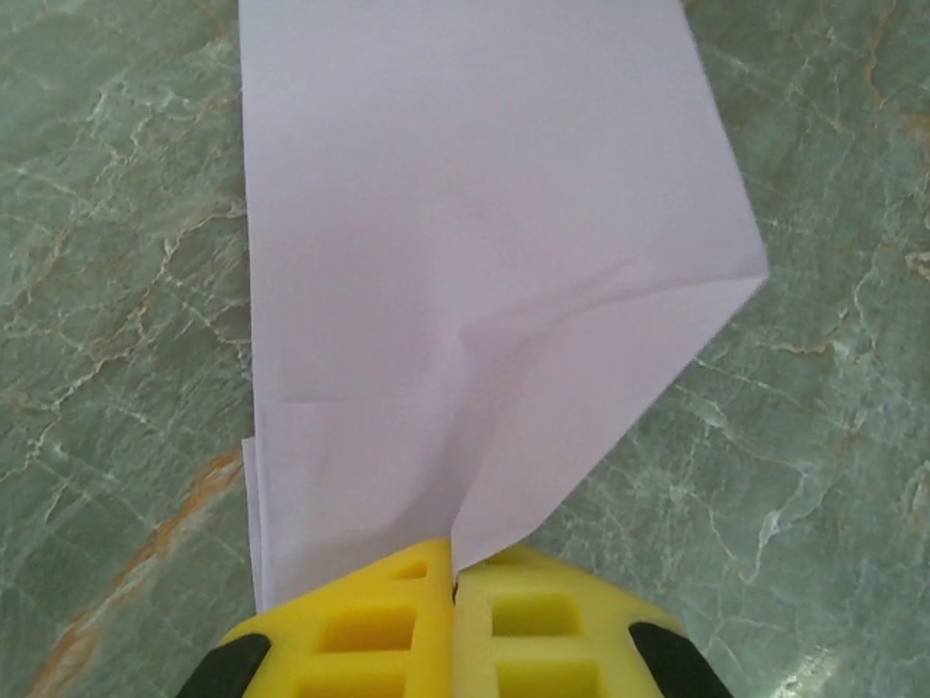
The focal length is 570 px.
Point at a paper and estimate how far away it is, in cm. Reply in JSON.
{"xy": [502, 229], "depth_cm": 12.4}
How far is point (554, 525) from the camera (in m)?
0.10
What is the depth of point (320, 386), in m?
0.11
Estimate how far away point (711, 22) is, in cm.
16.2
